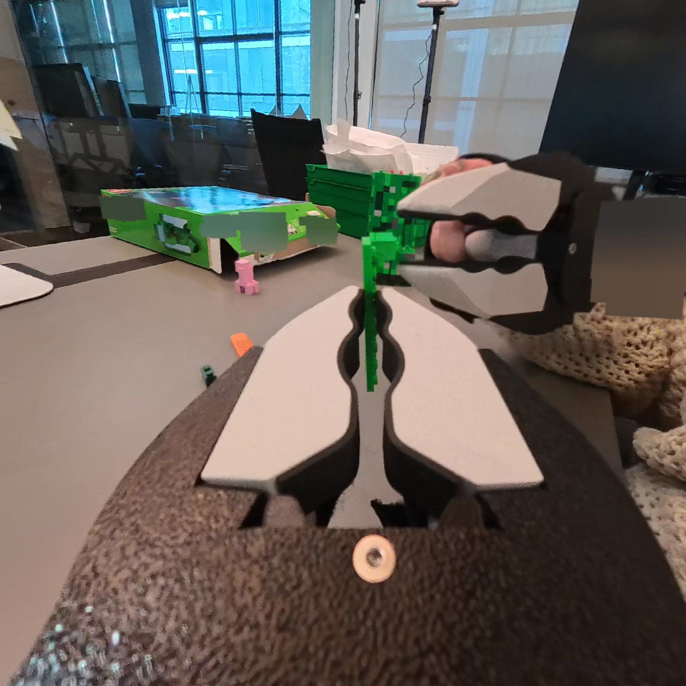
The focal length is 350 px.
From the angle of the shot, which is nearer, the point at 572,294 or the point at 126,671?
the point at 126,671

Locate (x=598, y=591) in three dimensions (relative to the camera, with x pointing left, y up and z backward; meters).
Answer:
(-0.034, -0.033, -0.047)

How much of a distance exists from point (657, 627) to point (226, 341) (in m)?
0.331

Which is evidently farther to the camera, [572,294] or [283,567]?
[572,294]

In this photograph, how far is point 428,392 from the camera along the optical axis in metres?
0.081

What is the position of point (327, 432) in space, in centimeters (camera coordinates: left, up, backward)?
(0.2, -1.8, -7.4)

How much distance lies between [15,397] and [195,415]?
26.6 cm

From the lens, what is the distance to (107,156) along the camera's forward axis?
3318 millimetres

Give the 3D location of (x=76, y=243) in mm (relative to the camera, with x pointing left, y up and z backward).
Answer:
(416, 161, -579)

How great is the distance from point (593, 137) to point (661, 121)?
1.140ft

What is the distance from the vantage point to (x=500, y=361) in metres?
0.089

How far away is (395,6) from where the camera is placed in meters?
3.380

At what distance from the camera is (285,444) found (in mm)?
73

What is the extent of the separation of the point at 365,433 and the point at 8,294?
0.414m

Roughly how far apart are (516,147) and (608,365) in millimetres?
4043

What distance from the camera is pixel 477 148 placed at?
3.558 metres

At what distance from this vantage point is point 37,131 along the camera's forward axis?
297.7 centimetres

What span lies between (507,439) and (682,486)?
0.614 ft

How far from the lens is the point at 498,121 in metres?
3.359

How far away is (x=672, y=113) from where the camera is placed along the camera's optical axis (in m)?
1.808
